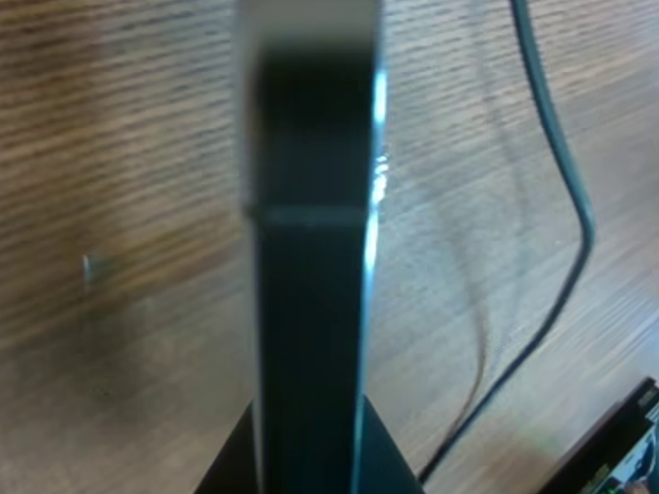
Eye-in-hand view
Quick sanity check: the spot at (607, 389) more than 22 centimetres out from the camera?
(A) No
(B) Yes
(B)
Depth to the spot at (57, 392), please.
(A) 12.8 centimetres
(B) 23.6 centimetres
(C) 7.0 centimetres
(A)
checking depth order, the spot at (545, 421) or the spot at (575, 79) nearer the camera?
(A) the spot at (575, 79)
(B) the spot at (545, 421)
(A)
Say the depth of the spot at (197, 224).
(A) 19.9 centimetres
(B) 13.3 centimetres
(B)
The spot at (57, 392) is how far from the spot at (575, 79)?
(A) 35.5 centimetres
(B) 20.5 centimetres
(B)
